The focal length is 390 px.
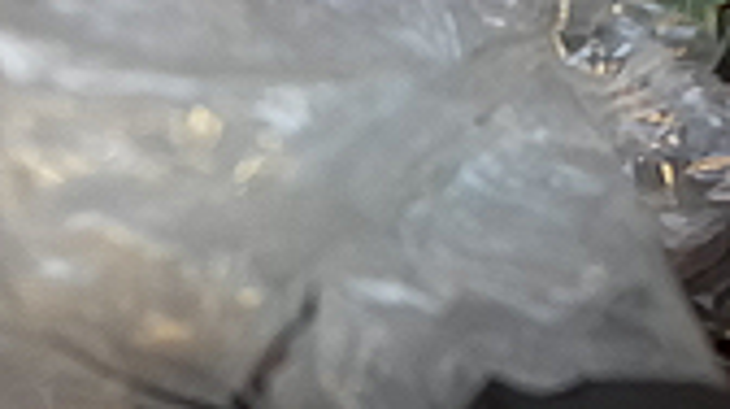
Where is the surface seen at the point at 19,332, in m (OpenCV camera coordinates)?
(-0.111, 0.041, 0.126)

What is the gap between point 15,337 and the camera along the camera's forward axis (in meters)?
0.126

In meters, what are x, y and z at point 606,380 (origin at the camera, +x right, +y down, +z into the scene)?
(0.052, 0.038, 0.085)

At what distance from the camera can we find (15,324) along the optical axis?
0.126 meters

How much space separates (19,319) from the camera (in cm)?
12.6

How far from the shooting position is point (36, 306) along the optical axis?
0.126m

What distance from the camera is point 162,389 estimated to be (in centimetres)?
11.6

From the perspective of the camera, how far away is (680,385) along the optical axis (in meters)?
0.080

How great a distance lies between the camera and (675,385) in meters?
0.081

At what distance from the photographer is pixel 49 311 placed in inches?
5.02

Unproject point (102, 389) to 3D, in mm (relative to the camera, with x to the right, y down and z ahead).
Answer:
(-82, 58, 123)

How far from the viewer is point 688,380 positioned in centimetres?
8.5
